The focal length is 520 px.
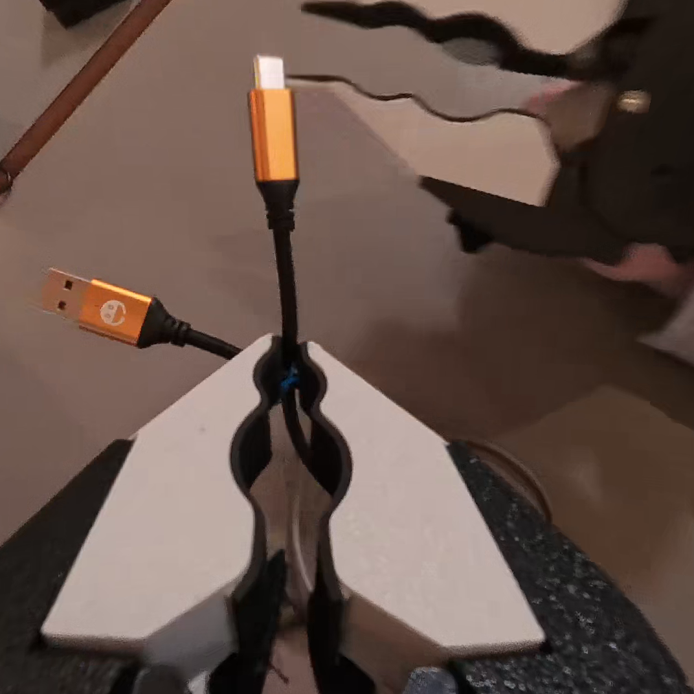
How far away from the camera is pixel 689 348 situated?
0.232m

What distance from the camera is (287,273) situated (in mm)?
140

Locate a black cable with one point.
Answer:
(288, 287)

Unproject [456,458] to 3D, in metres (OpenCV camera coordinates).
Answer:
(0.019, 0.020, 0.094)

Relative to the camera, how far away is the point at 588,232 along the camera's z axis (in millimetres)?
187

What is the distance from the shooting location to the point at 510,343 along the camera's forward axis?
0.892 feet

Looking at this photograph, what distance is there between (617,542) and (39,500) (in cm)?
30.6

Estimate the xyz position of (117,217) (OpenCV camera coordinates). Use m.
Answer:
(-0.148, -0.081, 0.327)

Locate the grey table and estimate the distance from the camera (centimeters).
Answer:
(140, 192), 32.9 centimeters

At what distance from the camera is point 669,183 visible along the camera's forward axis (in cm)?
17.8

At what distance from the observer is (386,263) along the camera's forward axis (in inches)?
11.52

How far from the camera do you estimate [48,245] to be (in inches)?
12.98

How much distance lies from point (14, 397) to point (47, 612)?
0.299m

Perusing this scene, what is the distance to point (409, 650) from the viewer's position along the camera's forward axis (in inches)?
2.49
